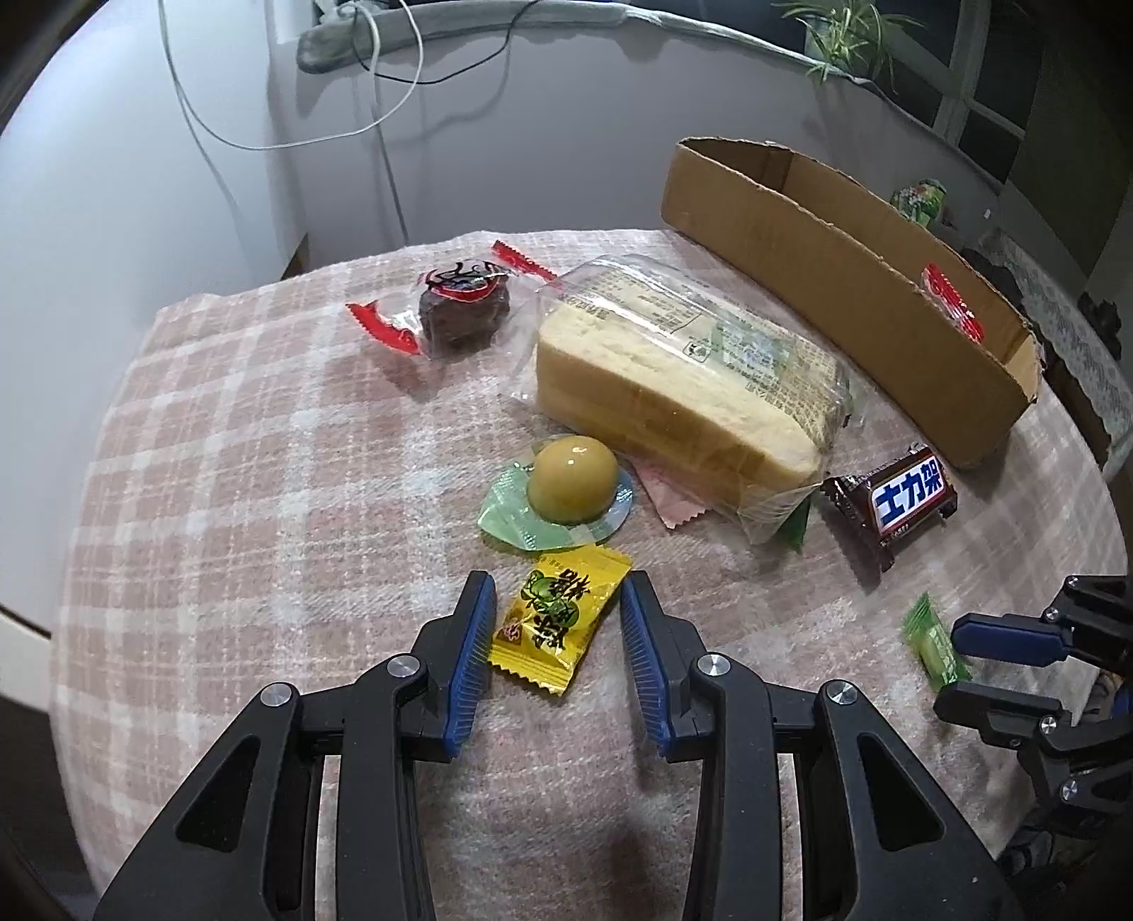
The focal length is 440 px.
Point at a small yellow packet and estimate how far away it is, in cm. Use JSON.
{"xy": [549, 628], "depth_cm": 10.9}
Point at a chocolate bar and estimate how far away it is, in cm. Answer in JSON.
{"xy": [903, 494], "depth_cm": 12.5}
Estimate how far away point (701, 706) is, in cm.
7.0
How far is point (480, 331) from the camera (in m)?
0.18
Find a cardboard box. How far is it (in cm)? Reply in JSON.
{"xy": [796, 225], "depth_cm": 17.0}
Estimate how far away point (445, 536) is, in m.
0.13
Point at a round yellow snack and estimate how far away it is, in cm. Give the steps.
Location: (572, 484)
Edge pixels: (561, 524), (586, 437)
Span in pixels = √((586 − 561)² + (524 − 437)²) = 91 px
Actual span ≈ 2.7 cm
Depth = focal length × actual span ÷ span in pixels = 440 × 2.7 ÷ 91 = 13.1 cm
